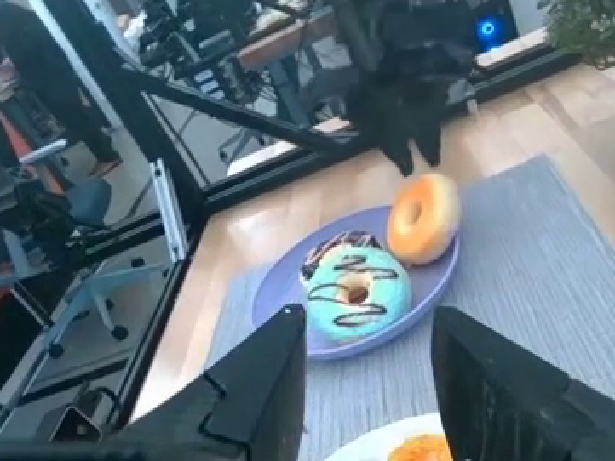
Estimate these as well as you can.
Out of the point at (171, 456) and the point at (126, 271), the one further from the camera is the point at (126, 271).
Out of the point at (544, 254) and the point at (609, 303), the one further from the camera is the point at (544, 254).
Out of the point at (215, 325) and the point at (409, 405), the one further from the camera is the point at (215, 325).
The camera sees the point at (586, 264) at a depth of 16 inches.
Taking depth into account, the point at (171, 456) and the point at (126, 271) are 108 inches apart.
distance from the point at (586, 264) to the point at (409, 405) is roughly 7 inches
